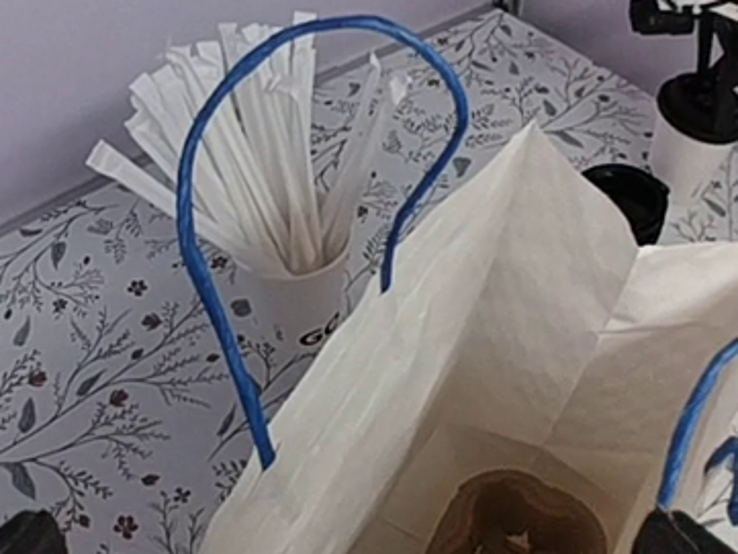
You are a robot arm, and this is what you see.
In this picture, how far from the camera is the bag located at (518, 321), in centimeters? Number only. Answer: 36.0
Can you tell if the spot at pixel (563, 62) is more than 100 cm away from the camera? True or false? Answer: false
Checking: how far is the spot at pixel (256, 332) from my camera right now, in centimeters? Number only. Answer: 54.9
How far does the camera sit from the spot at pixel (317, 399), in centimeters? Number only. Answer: 21.6
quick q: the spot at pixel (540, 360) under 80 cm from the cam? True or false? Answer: true
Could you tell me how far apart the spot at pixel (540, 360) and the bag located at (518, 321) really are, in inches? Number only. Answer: 1.0
